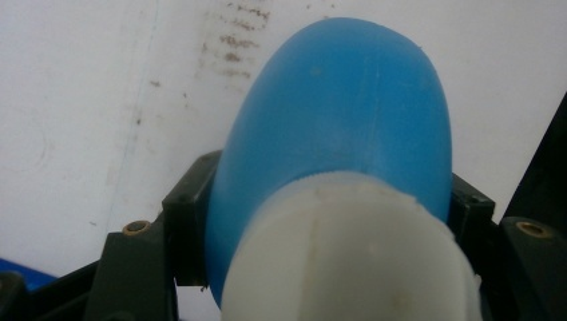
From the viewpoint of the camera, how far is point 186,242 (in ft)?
0.255

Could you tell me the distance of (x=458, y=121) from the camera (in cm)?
21.4

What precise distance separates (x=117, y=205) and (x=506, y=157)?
0.305m

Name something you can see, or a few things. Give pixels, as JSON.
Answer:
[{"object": "bottle", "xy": [334, 134]}]

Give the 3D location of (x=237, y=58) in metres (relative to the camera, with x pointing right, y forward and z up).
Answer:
(-0.034, 0.210, 0.074)

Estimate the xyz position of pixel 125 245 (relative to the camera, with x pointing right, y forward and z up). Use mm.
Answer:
(-37, 67, -20)

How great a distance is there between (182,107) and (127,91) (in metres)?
0.042

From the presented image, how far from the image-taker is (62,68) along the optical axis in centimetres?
21.3

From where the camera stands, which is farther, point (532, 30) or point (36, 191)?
point (36, 191)

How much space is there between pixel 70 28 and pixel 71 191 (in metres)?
0.123

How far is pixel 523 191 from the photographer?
9.15 inches

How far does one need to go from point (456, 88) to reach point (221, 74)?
6.77 inches

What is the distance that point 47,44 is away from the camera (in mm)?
211

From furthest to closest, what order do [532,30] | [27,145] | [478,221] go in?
[27,145] → [532,30] → [478,221]

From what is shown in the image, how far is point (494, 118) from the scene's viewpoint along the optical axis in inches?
8.41

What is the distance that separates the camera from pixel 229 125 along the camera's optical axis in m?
0.218

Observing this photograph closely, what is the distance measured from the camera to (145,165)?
0.738ft
